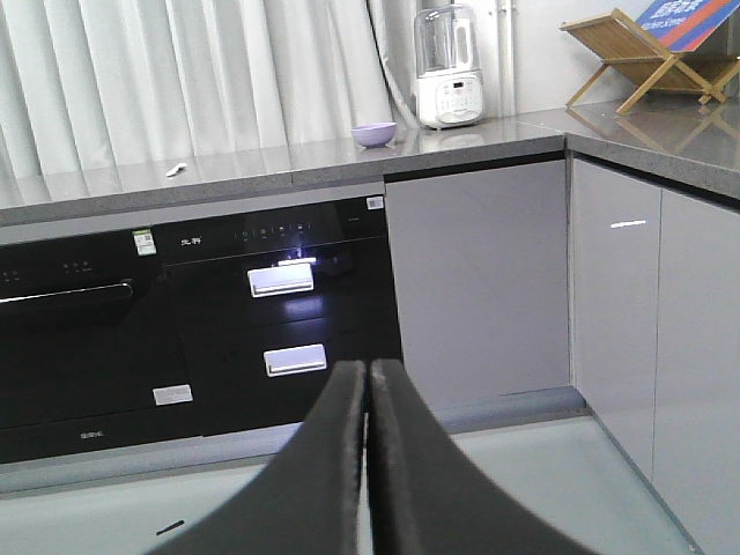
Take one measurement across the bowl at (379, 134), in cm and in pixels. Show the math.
Physical size: about 12.0 cm
Endpoints: (354, 139), (396, 132)
Size in the image = sqrt((396 - 354)^2 + (139 - 132)^2) = 43 px
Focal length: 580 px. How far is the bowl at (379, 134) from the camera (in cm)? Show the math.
Depth = focal length * physical size / size in the image = 580 * 12.0 / 43 = 161.9 cm
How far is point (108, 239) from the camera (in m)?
1.46
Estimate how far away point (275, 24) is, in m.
1.93
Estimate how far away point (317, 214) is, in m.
1.47
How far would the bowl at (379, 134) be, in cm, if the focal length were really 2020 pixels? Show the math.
Depth = focal length * physical size / size in the image = 2020 * 12.0 / 43 = 563.7 cm
